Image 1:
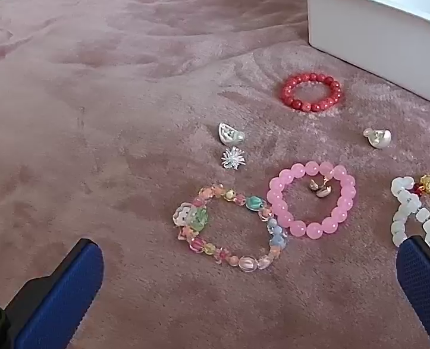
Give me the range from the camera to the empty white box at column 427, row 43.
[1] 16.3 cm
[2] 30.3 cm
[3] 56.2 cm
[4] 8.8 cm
2
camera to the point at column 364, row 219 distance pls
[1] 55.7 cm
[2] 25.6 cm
2
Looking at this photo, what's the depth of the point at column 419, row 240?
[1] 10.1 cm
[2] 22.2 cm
1
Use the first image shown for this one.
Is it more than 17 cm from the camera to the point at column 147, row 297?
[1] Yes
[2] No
1
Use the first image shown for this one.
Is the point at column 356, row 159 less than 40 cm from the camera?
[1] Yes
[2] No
1
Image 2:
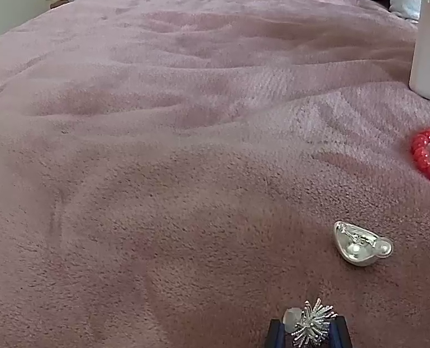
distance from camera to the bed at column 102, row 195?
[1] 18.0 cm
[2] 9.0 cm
1
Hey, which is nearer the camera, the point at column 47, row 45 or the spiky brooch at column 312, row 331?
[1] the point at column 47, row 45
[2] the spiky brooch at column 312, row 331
2
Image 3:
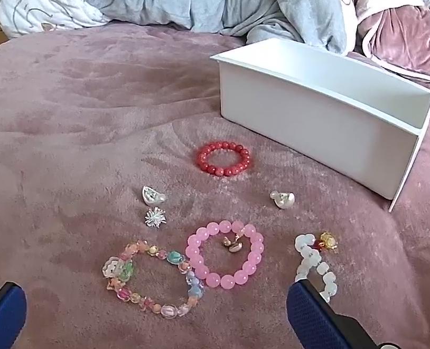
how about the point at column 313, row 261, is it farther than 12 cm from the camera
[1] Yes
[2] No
1
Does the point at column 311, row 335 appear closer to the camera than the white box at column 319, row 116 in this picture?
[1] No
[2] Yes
2
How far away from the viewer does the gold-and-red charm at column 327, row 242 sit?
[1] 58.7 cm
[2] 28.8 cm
2
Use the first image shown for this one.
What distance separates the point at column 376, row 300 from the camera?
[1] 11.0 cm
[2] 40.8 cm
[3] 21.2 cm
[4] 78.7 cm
3
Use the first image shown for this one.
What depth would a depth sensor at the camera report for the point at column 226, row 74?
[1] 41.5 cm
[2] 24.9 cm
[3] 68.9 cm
1
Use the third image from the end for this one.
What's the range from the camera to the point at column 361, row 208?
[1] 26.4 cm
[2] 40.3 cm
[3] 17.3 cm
1
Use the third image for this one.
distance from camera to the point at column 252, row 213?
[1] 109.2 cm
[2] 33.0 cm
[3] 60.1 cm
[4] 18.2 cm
2
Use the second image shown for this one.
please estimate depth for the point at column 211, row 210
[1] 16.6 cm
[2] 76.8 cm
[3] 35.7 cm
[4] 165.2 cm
1
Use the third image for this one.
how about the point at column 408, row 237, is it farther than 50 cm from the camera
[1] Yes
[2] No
2
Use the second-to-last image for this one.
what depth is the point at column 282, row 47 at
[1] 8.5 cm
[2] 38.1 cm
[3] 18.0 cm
2
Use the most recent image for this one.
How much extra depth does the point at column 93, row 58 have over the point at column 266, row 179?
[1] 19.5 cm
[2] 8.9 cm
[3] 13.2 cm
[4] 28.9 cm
4
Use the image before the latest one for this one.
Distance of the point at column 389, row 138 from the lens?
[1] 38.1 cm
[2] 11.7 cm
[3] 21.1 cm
3
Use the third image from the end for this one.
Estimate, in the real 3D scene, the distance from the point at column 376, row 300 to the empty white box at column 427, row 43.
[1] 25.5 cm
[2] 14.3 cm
1
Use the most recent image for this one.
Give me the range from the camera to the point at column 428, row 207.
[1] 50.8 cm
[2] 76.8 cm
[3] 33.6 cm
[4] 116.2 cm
3
